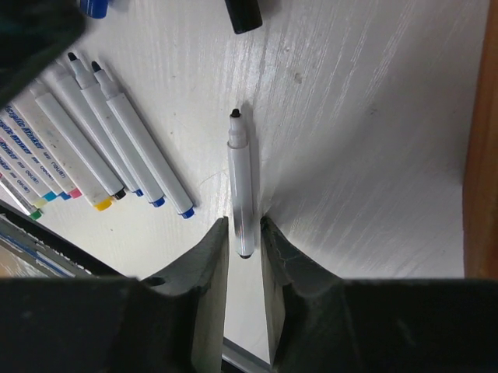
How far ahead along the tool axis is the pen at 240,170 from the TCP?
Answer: About 0.5 cm
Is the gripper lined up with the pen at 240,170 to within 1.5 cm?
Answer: No
